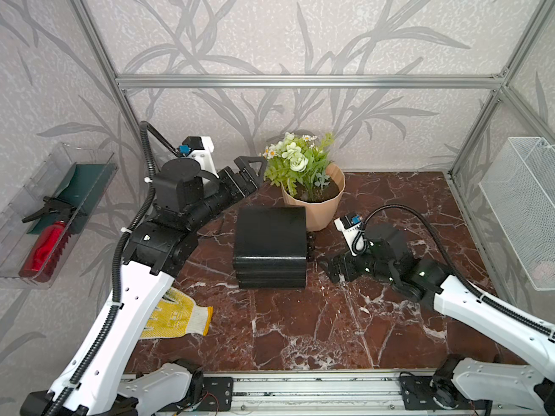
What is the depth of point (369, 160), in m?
1.236
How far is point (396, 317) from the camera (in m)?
0.874
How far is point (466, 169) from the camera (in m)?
1.205
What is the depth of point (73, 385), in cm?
36.8
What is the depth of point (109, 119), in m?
0.966
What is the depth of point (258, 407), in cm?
74.1
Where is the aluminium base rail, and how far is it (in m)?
(250, 411), 0.730 m
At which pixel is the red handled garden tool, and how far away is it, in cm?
(40, 263), 56.8 cm
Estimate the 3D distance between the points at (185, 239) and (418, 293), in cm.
40.6
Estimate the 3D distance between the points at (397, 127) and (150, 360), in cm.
105.5
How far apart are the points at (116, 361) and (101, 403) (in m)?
0.046
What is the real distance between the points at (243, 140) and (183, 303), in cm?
60.0
